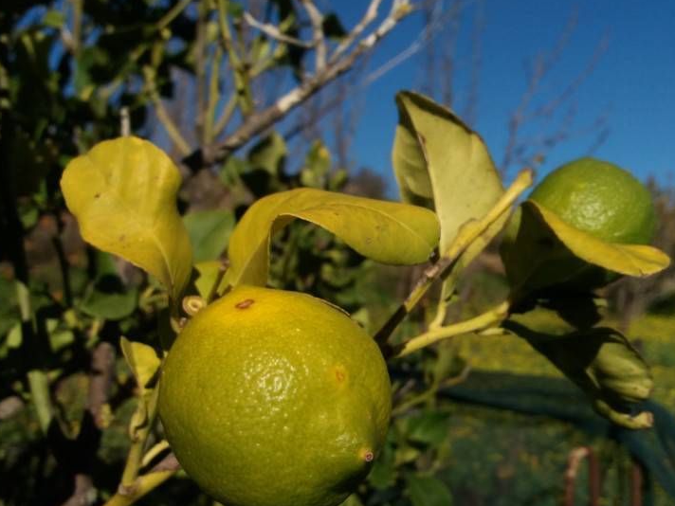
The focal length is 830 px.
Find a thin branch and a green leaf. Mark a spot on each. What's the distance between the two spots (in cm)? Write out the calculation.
Thin branch: at (308, 81), depth ≈ 41.9 cm
Green leaf: at (337, 218), depth ≈ 20.2 cm
Offset across the image ≈ 9.9 cm
Depth offset = 41.9 - 20.2 = 21.7 cm
Distance = sqrt(offset across the image^2 + depth offset^2) = sqrt(9.9^2 + 21.7^2) = 23.9 cm
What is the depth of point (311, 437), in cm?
21.5
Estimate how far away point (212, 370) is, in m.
0.217
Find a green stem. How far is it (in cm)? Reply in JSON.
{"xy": [454, 254], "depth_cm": 25.4}
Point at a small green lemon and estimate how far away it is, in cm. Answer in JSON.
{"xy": [276, 402], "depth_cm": 21.5}
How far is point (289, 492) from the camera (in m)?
0.218
